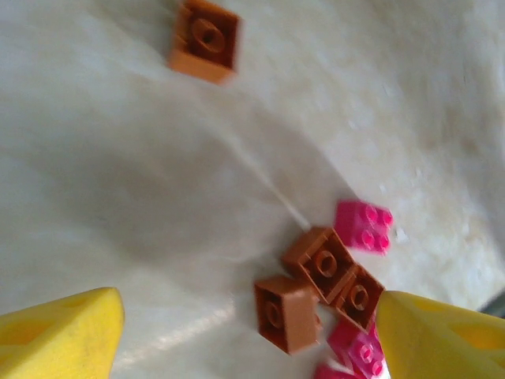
Estimate the pink lego seen at [364, 224]'s real width, not how big it looks in the image. Round it. Use a full sentence.
Answer: In reality, the pink lego seen at [364, 224] is 4 cm wide.
Looking at this photo, what's the depth of the pink lego seen at [364, 224]? Round it. Use a full sentence.
Answer: From the look of it, the pink lego seen at [364, 224] is 20 cm from the camera.
